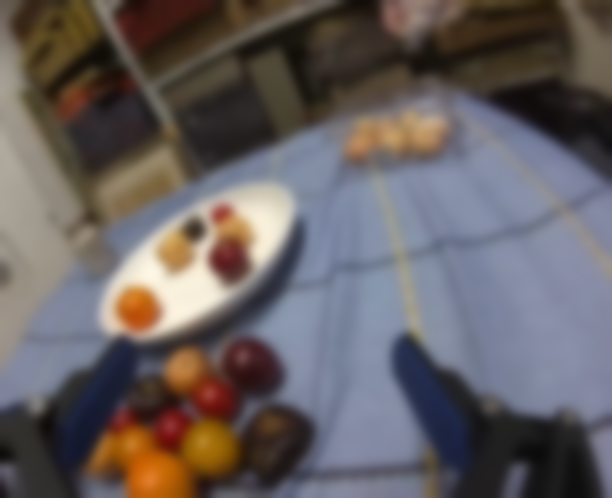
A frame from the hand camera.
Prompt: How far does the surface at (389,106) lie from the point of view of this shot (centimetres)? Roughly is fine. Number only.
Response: 37

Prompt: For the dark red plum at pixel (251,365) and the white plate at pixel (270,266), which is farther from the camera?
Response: white plate

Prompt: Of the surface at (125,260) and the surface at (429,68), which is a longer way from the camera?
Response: surface at (429,68)

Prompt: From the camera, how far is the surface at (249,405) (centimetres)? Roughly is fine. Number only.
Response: 20

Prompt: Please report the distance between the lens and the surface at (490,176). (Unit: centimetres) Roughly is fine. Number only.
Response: 29

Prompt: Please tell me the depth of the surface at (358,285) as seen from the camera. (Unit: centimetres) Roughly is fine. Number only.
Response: 25

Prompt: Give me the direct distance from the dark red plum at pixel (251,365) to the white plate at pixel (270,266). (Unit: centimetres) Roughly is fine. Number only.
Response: 10

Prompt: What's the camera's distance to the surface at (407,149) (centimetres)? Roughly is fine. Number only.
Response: 38

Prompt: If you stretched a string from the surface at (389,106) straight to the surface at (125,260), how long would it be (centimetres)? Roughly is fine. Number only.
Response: 49

